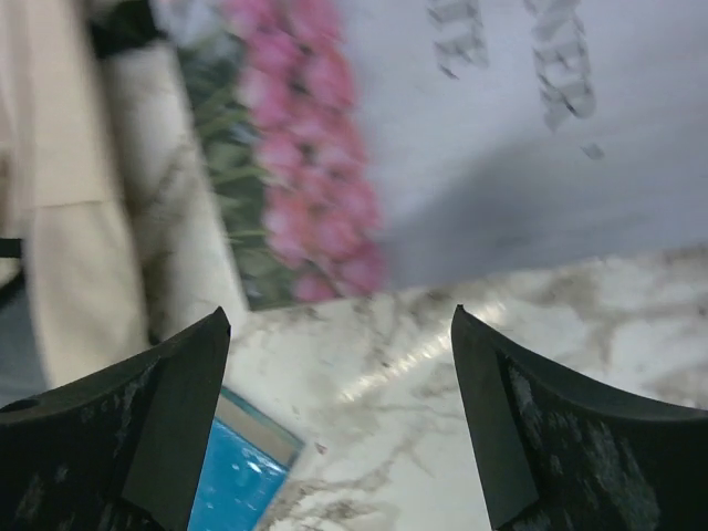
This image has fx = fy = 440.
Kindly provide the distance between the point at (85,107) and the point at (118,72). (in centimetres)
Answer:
4.0 cm.
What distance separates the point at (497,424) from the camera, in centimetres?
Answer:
10.4 cm.
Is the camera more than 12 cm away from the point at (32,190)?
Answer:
Yep.
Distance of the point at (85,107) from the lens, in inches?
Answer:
9.4 in.
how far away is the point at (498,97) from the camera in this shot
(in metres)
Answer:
0.161 m.
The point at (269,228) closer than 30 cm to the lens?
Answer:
Yep.
